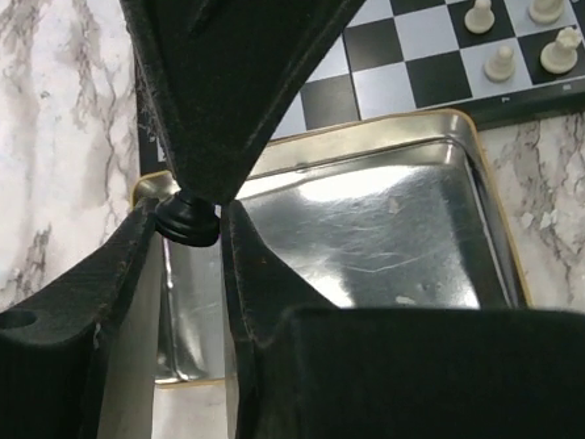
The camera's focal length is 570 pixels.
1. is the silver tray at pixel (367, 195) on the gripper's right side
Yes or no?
yes
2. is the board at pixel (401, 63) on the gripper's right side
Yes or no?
yes
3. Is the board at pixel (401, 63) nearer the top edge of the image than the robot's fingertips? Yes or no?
Yes.
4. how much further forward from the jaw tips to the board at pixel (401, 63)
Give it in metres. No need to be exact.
Along the tool axis, the board at pixel (401, 63) sits beyond the tool tip by 0.17 m.
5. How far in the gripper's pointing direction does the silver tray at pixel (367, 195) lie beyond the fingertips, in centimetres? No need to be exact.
Moving straight along its axis, the tool tip reaches the level of the silver tray at pixel (367, 195) after 11 cm.
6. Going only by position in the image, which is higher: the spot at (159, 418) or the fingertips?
In the image, the fingertips appear higher than the spot at (159, 418).
